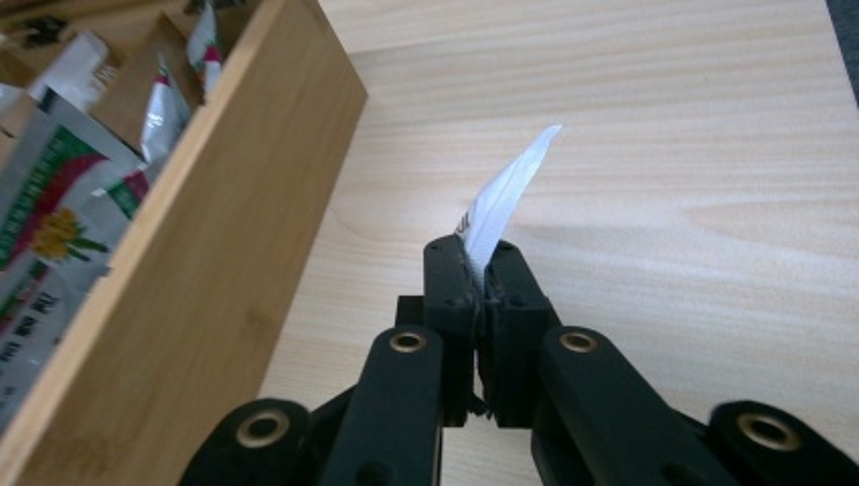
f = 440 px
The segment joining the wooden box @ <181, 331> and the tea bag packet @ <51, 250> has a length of 7.6 cm.
